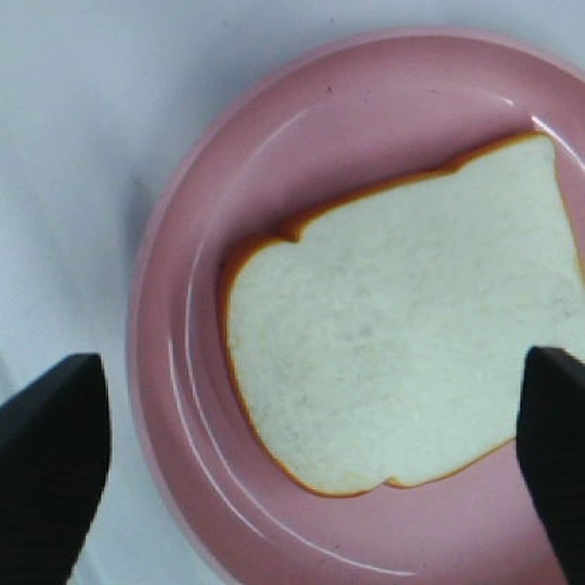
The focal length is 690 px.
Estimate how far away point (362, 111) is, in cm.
25.3
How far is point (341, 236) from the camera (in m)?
0.23
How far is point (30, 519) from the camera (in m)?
0.09
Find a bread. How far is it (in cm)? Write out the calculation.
Location: (386, 318)
Edge pixels: (238, 393), (581, 270)
Apparent size = sqrt((581 - 238)^2 + (393 - 270)^2) = 364 px
Physical size ≈ 12.7 cm
Distance = focal length * physical size / apparent size = 690 * 12.7 / 364 = 24.1 cm
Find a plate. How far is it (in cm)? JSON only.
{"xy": [378, 106], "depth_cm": 25.4}
